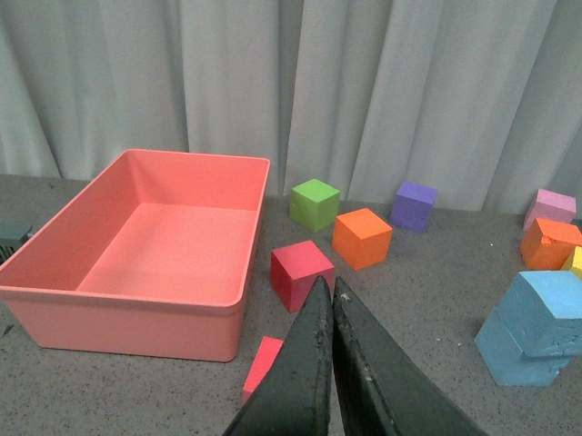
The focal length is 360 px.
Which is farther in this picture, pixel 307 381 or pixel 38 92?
pixel 38 92

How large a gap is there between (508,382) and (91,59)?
77.3cm

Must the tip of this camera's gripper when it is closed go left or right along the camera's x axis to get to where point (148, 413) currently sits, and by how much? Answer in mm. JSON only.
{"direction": "left", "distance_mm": 146}

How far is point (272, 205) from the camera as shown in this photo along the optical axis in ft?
2.238

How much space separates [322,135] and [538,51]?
367mm

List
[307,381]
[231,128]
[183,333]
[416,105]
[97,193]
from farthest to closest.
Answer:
[231,128]
[416,105]
[97,193]
[183,333]
[307,381]

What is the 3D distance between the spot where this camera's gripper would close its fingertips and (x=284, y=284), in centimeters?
35.5

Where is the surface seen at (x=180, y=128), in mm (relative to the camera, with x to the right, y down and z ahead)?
(-204, -176, 672)

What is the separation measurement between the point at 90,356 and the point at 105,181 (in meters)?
0.262

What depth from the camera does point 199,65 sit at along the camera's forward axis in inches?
23.36

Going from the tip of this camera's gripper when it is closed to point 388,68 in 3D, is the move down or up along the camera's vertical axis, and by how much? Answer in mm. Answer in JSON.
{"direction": "up", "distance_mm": 257}

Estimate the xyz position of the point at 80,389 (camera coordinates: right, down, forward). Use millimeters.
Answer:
(-211, 167, 361)

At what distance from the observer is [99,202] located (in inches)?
20.58

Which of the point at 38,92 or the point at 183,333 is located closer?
the point at 183,333

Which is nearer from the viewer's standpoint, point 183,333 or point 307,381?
point 307,381

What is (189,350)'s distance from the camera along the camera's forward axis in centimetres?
38.0

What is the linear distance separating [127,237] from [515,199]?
0.705 metres

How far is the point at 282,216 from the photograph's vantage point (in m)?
0.654

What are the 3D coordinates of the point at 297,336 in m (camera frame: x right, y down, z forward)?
(0.002, 0.023, 0.074)

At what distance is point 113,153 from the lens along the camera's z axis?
2.334 feet

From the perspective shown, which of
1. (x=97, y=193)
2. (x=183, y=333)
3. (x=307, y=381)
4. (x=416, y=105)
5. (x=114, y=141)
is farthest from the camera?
(x=114, y=141)

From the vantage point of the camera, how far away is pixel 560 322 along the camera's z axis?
323mm

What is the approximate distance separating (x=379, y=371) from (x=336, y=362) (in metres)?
0.022

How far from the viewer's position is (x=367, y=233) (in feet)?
1.691

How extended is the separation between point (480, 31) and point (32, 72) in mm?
746

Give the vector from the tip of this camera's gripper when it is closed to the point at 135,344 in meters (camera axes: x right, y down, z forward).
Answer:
(-0.173, 0.109, 0.278)

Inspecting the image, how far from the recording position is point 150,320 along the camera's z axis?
35.0 cm
